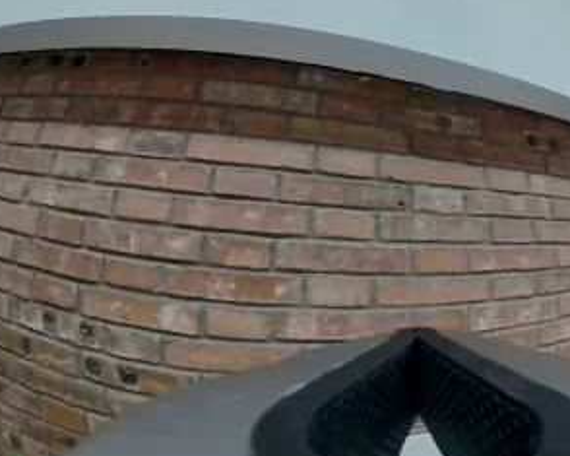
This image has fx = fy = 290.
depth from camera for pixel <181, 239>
53.6cm
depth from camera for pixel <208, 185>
54.2cm
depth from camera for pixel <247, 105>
55.0cm
